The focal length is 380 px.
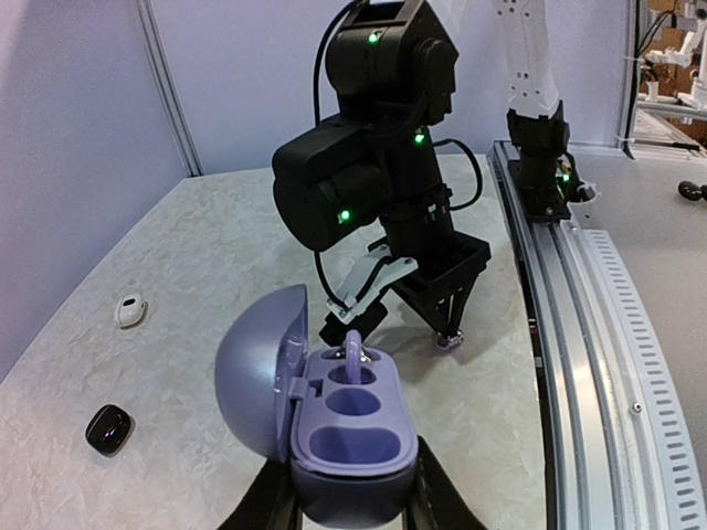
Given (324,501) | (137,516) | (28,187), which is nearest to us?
(324,501)

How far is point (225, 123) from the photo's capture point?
2.710 feet

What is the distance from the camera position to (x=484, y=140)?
733 mm

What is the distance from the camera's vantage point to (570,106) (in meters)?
0.633

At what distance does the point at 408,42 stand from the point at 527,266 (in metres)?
0.318

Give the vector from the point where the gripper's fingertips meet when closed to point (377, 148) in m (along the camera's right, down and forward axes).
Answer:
(0.017, -0.123, 0.139)

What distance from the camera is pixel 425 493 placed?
0.067 metres

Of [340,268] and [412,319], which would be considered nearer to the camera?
[412,319]

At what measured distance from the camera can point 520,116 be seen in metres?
0.455

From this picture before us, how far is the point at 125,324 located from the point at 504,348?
46.4 centimetres

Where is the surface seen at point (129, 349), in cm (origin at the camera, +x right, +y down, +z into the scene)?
(-28.0, 11.5, 41.1)

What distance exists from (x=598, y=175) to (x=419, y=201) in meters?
0.504

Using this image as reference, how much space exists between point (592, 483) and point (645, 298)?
0.769 feet

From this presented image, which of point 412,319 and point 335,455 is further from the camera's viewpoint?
point 412,319

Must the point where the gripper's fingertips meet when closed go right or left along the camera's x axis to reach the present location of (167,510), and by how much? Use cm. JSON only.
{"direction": "left", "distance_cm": 15.8}

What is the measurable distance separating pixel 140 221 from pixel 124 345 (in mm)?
380

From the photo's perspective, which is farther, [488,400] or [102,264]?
[102,264]

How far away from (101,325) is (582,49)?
959mm

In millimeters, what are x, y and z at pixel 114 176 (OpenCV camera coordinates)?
(-488, -171, 659)

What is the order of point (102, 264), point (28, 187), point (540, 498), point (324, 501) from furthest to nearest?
1. point (102, 264)
2. point (28, 187)
3. point (540, 498)
4. point (324, 501)

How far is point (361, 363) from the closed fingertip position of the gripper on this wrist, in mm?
25

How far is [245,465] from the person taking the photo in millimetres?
281

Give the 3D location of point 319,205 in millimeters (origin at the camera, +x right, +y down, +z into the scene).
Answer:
(-18, -31, 215)

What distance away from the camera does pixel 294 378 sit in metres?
0.091

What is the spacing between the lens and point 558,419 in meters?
0.264

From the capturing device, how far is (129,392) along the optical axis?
35.6 cm

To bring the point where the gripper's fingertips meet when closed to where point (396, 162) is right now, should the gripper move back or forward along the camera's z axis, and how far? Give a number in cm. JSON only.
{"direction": "forward", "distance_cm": 16.5}
